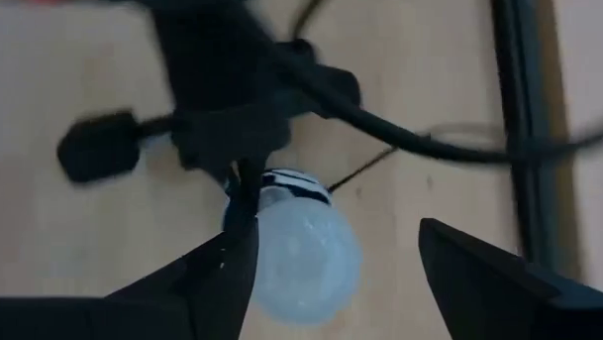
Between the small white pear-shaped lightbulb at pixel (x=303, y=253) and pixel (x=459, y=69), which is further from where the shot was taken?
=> pixel (x=459, y=69)
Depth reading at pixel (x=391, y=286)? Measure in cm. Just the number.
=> 29
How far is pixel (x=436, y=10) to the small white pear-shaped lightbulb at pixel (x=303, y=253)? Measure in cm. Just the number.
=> 28
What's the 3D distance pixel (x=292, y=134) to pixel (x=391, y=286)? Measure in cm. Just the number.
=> 16
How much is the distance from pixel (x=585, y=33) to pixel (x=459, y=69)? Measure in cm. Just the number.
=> 14
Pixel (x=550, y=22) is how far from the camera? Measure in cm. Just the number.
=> 31
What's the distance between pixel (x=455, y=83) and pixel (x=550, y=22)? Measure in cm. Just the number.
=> 12
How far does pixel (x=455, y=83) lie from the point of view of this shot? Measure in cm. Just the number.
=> 30
